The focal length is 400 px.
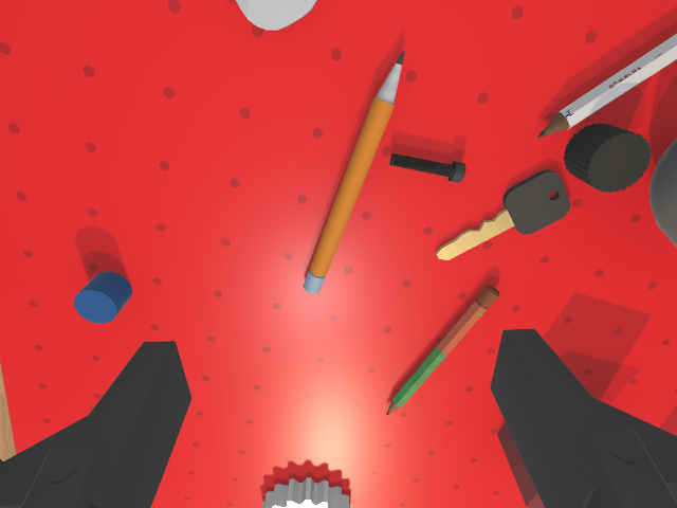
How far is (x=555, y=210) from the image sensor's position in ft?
0.539

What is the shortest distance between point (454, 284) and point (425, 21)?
0.351ft

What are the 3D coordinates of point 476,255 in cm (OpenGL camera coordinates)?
(6.1, -0.1, -17.8)

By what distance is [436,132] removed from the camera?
15.2cm

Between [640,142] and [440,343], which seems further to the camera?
[440,343]

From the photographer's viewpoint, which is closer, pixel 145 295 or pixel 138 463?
pixel 138 463

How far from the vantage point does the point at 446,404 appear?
22.2cm

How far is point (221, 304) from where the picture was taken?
7.45 inches

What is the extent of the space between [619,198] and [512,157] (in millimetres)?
50

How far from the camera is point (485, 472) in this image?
0.251 metres

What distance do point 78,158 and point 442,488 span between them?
27.2 centimetres

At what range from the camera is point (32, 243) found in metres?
0.174

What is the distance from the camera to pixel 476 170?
6.28 inches

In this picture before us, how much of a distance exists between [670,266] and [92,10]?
250 mm

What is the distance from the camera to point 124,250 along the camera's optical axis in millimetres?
175

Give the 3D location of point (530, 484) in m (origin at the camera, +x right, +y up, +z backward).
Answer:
(0.095, -0.114, -0.199)
